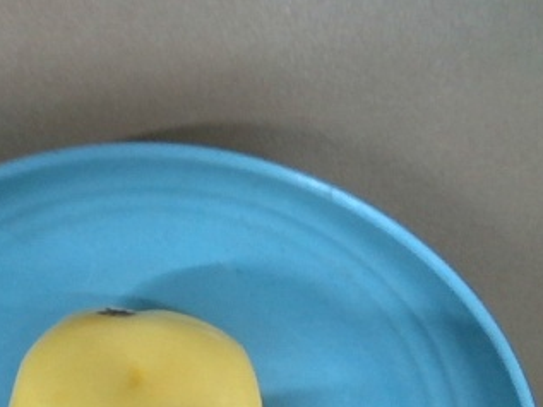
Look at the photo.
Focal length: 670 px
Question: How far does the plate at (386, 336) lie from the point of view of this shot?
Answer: The plate at (386, 336) lies at roughly 171 mm from the camera.

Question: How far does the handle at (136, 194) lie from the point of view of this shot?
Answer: I don't see the handle anywhere in the frame.

